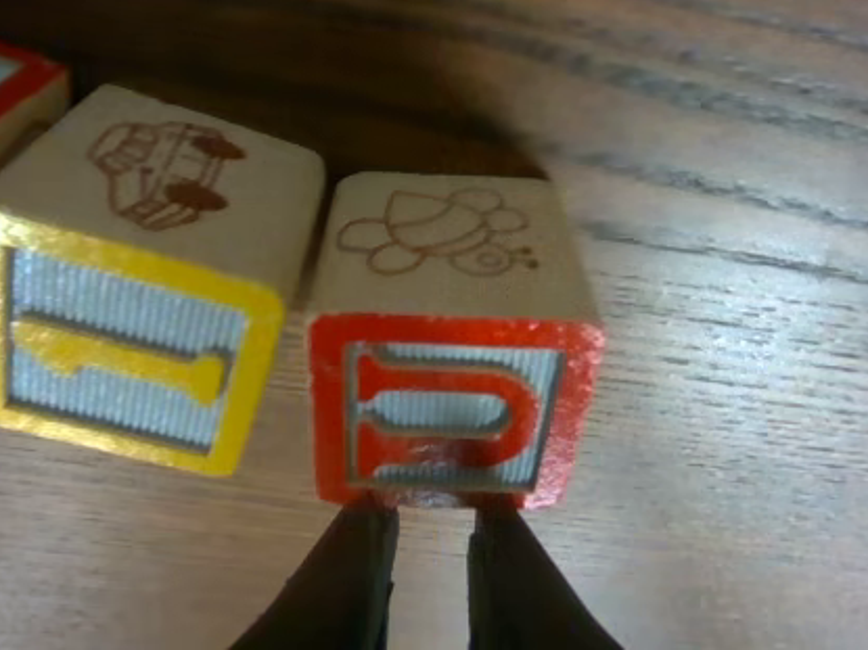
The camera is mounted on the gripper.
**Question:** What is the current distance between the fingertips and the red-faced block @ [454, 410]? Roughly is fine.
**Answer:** 1 inch.

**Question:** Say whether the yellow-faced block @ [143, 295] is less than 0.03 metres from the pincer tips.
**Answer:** No.

